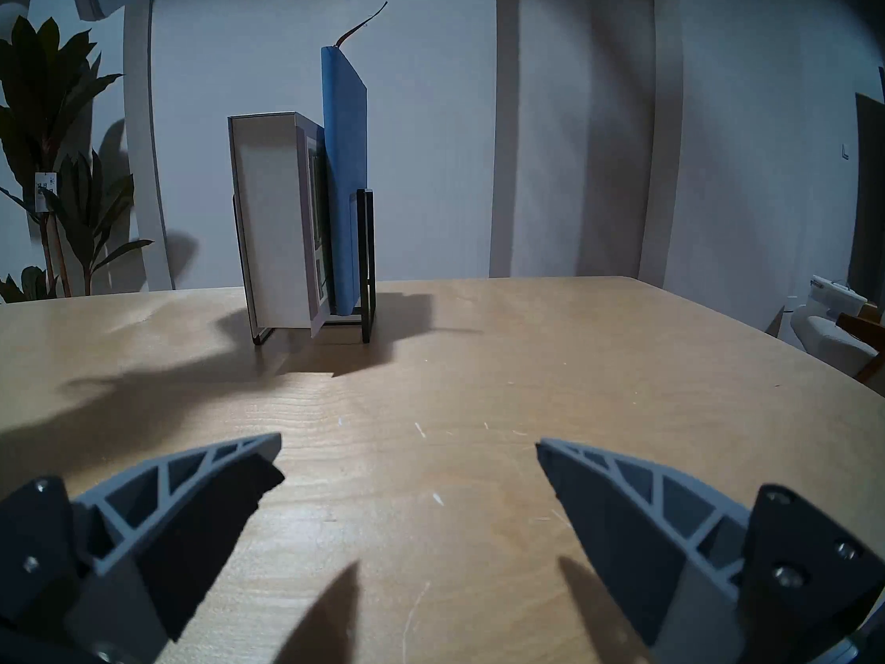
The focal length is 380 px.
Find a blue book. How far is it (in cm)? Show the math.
Pixel: (346, 135)
Edge pixels: (342, 54), (354, 309)
Size in the image = √((354 − 342)² + (309 − 54)²) = 255 px
Real size ≈ 21.0 cm
Depth = focal length × real size ÷ size in the image = 380 × 21.0 ÷ 255 = 31.3 cm
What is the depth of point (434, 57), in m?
1.206
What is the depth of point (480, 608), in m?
0.129
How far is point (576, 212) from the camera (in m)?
1.621
